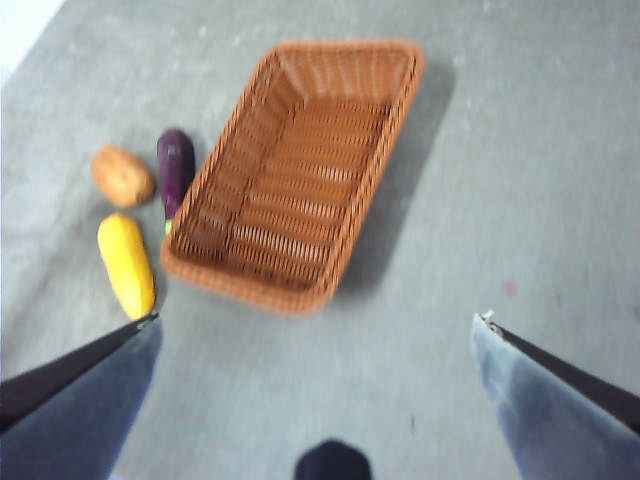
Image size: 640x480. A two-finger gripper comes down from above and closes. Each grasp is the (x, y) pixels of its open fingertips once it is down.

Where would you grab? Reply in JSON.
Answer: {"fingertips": [[105, 206], [148, 155]]}

